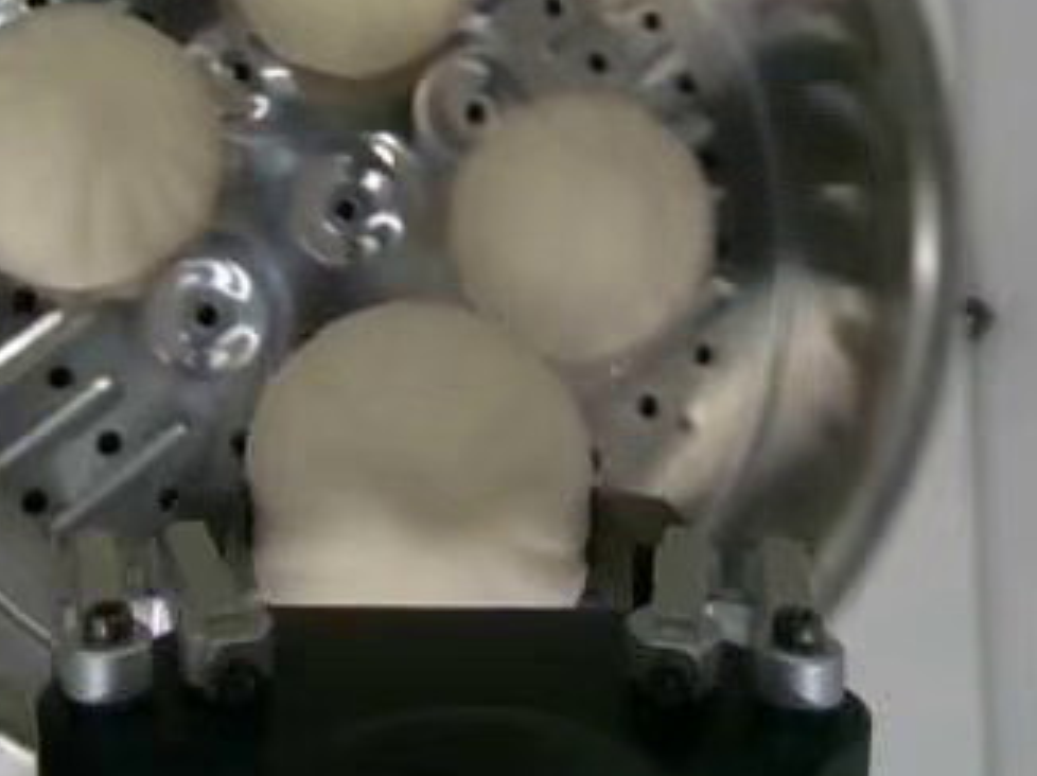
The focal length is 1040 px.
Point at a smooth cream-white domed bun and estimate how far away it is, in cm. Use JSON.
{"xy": [71, 122], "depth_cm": 24.7}
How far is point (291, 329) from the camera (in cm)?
29.9
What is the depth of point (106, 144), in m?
0.251
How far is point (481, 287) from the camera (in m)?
0.288
